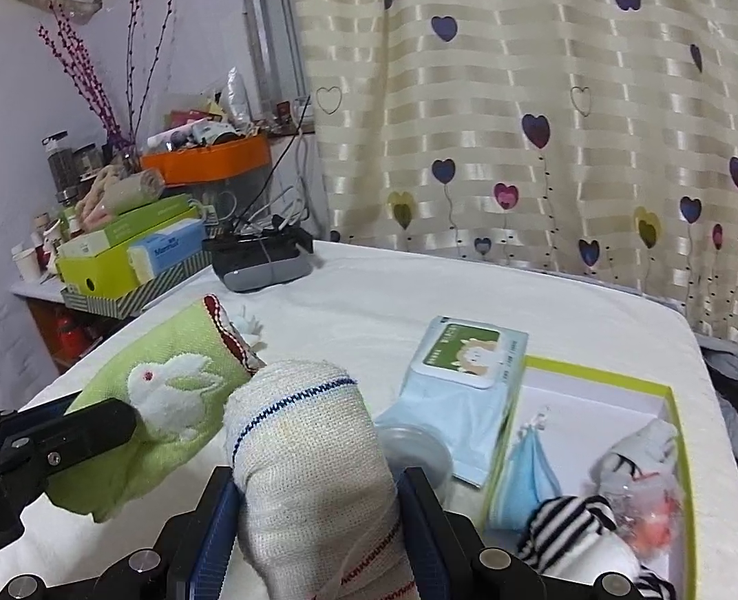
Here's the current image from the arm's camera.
Q1. Give me the range from the camera to pixel (404, 212). Don't use digits.
A1. seven hundred ninety-seven millimetres

Q2. Depth estimate for pixel (7, 468), please. Don't use digits.
A2. eighty-six millimetres

Q3. Which one's nearer, pixel (446, 211) or pixel (424, 438)?
A3. pixel (424, 438)

Q4. Which of pixel (390, 452) and pixel (327, 310) is at the greater distance from the camera?
A4. pixel (327, 310)

Q5. Compute the norm of the vector from pixel (327, 310) to pixel (424, 438). Don't use digits.
A5. three hundred five millimetres

Q6. Camera-to-pixel (45, 84) range? Don't use digits.
A6. eight hundred fifty-one millimetres

